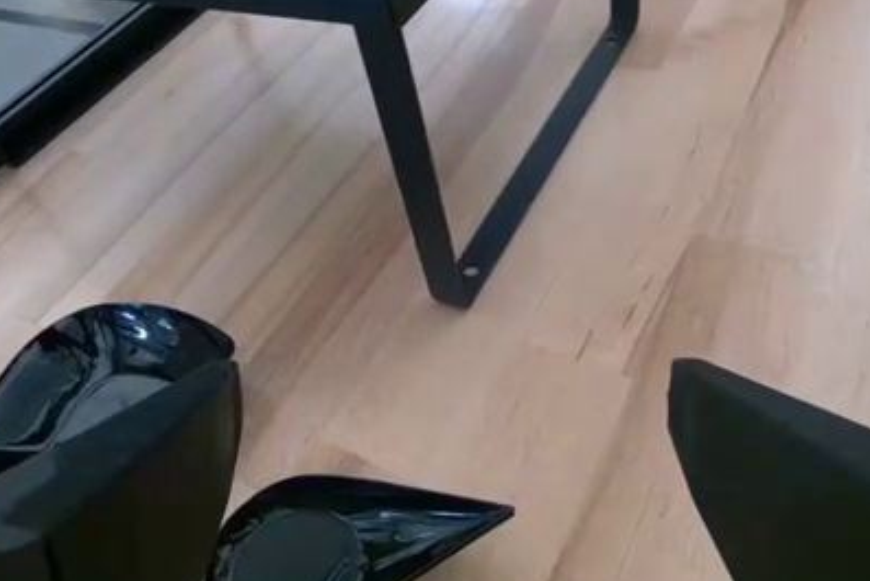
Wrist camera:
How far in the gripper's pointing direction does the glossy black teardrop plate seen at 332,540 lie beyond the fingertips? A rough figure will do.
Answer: 8 centimeters
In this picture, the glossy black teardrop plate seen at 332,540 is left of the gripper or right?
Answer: Left
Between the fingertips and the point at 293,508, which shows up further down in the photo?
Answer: The point at 293,508
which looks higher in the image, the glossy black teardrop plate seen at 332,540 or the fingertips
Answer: The fingertips
